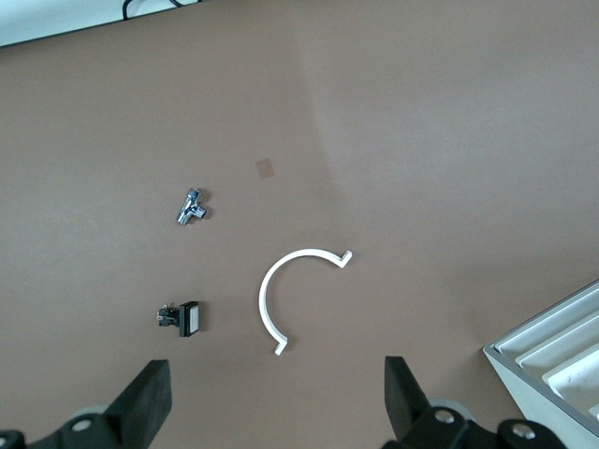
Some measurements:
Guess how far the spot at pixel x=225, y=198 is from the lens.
Looks like 58.2 cm.
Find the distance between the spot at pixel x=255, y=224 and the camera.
I'd say 58.2 cm.
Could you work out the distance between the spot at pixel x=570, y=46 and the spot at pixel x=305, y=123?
Just about 43.2 cm.
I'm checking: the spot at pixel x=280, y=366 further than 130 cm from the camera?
no
